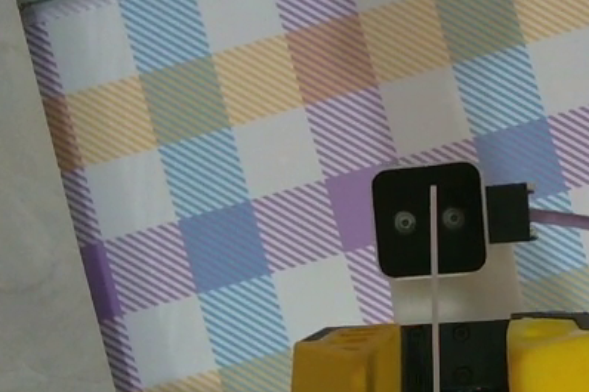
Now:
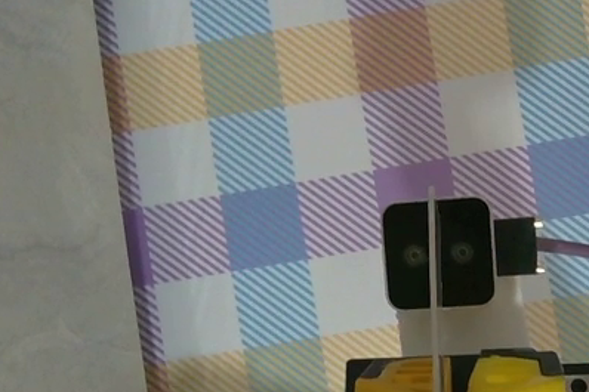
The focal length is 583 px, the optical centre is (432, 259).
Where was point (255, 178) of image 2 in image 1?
[210, 200]
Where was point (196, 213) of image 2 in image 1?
[156, 241]
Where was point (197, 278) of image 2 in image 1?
[164, 304]
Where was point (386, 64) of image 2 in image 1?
[326, 74]
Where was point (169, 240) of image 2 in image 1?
[132, 270]
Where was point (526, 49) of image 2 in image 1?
[461, 44]
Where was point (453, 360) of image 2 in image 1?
moved
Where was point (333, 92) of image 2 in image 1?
[277, 107]
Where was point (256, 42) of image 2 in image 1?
[196, 66]
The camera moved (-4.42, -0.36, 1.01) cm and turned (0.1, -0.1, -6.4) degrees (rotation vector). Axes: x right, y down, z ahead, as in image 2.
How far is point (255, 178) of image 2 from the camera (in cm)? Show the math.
Match in image 1: (210, 200)
Lens distortion: small
Corrected for the turn = (210, 200) rotated by (-0.1, 0.1, 6.4) degrees = (219, 177)
Disparity in x = 219 - 255 = -36 px
Pixels from centre = 219 - 432 = -213 px
Depth = (focal length · move right - pixels from centre · move ahead) / disparity = (583 · (-4.42) - (-213) · 1.01) / (-36) = (-2576.86 - (-215.13)) / (-36) = -2361.73 / (-36) = 65.6 cm
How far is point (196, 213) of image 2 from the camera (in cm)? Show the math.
Match in image 1: (156, 241)
Lens distortion: small
Corrected for the turn = (156, 241) rotated by (-0.1, 0.1, 6.4) degrees = (161, 211)
Disparity in x = 161 - 196 = -35 px
Pixels from centre = 161 - 432 = -271 px
Depth = (focal length · move right - pixels from centre · move ahead) / disparity = (583 · (-4.42) - (-271) · 1.01) / (-35) = (-2576.86 - (-273.71)) / (-35) = -2303.15 / (-35) = 65.8 cm
